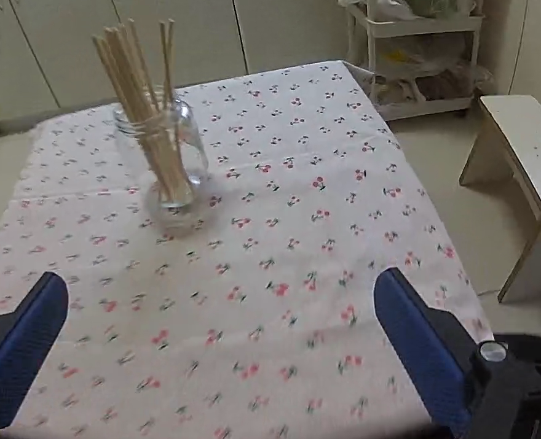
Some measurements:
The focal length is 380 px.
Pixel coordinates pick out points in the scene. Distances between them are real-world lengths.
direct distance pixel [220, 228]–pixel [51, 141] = 13 in
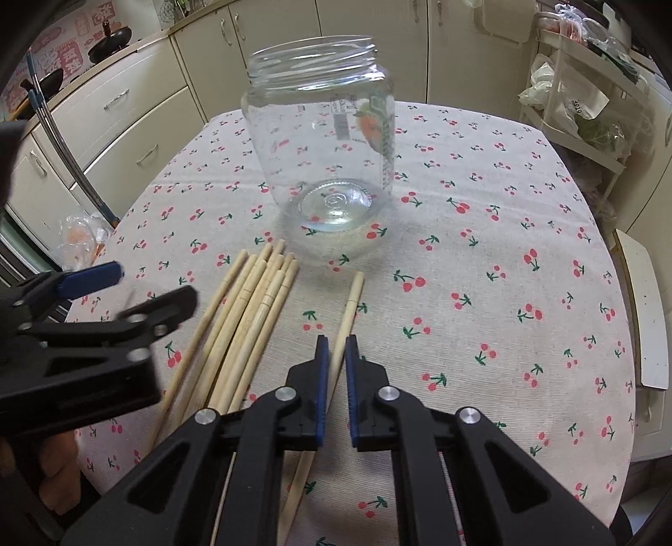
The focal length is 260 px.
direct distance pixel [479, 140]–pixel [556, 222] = 5 in
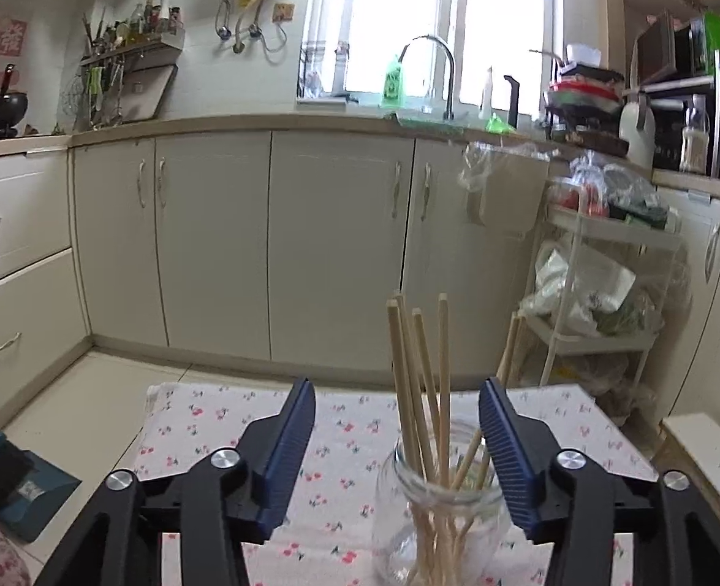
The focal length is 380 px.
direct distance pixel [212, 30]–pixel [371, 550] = 70 in
